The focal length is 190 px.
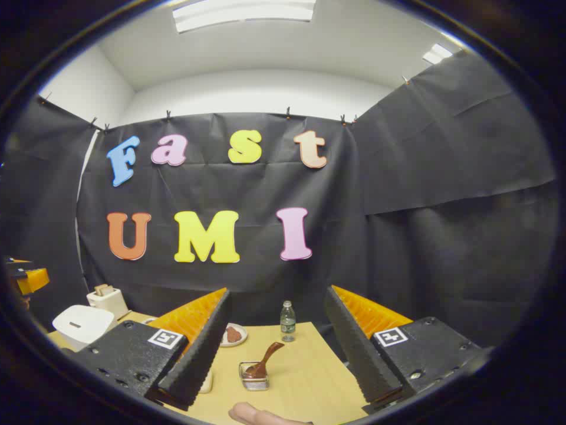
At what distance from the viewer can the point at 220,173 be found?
97.9 cm

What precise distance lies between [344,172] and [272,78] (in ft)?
4.04

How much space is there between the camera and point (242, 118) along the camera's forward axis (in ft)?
3.41

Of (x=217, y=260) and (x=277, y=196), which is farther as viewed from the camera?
(x=277, y=196)

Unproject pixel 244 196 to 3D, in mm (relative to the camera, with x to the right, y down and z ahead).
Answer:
(-206, -95, 1000)

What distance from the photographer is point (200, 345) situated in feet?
0.21

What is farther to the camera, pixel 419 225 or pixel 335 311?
pixel 419 225

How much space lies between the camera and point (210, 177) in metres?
0.97

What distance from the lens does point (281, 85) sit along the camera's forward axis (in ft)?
4.32

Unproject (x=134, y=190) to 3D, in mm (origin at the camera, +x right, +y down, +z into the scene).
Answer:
(-855, -151, 837)

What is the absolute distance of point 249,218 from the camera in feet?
3.22

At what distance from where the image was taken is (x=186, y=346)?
0.06 metres

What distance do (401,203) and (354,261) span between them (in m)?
0.45

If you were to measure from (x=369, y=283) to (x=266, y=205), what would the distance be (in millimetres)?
778

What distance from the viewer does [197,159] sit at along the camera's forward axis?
96.1cm

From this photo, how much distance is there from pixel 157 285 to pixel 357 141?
5.171 ft

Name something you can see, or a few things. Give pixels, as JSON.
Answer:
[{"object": "small chopstick holder", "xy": [254, 382]}]

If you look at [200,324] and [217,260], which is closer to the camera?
[200,324]
